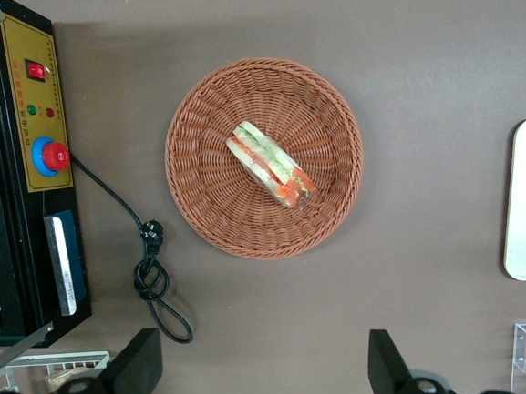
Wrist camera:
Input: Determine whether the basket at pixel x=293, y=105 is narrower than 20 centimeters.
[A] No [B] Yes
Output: A
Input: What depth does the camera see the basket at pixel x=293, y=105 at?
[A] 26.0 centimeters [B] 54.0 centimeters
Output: B
